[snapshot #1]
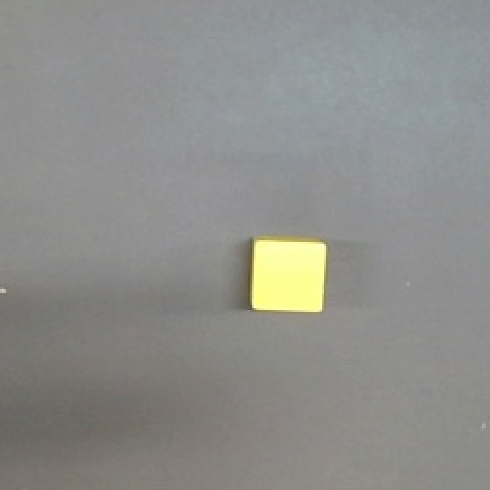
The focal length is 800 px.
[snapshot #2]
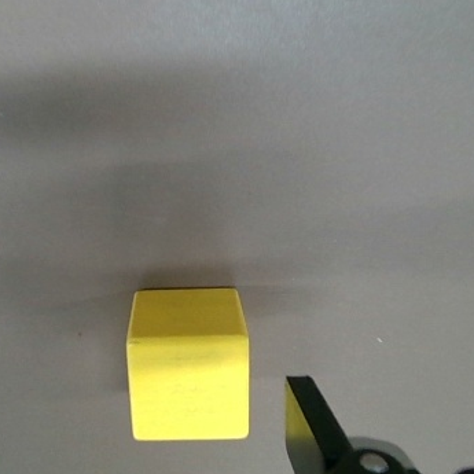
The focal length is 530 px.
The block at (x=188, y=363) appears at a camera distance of 21.8 cm.
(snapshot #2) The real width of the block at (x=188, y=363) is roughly 5.0 cm.
